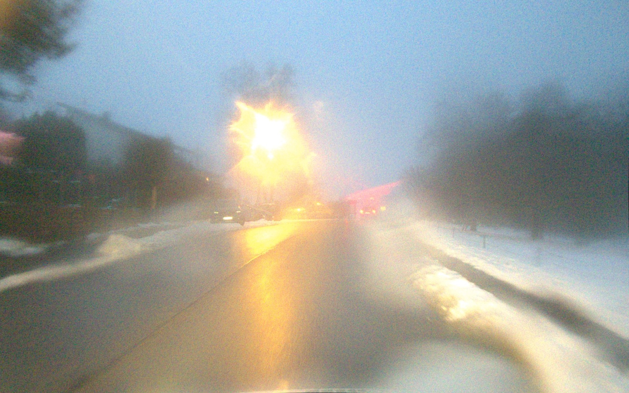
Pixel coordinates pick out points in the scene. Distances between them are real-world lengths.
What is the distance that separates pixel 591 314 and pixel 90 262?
1003 centimetres

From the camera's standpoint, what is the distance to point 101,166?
31381mm

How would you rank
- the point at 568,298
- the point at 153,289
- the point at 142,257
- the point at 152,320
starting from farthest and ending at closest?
the point at 142,257
the point at 153,289
the point at 568,298
the point at 152,320

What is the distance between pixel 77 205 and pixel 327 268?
33.4ft

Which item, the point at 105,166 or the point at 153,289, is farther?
the point at 105,166

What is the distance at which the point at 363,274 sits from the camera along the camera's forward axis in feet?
35.2

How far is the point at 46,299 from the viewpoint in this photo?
7.85 meters

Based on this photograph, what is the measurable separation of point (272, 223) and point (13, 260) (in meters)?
22.6

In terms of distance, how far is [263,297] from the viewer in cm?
815

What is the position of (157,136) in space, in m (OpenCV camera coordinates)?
(-8.50, -2.86, 27.62)

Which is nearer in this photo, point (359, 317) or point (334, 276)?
point (359, 317)

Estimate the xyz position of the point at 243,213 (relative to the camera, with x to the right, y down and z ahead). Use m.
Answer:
(-4.59, 1.14, 31.78)

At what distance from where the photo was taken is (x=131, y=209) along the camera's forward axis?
23.6 meters

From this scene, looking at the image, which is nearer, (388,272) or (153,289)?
(153,289)

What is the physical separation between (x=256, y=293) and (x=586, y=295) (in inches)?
189

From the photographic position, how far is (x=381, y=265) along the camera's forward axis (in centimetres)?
1216

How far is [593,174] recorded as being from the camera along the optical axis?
27014 mm

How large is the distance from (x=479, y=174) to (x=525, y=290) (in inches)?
955

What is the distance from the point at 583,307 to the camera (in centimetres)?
674

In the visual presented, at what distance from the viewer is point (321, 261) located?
42.6 ft

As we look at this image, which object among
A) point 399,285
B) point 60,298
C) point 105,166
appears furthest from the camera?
point 105,166

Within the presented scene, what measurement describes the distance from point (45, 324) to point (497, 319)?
5249 millimetres

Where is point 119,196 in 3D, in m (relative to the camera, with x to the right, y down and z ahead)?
(-8.51, 0.10, 22.47)
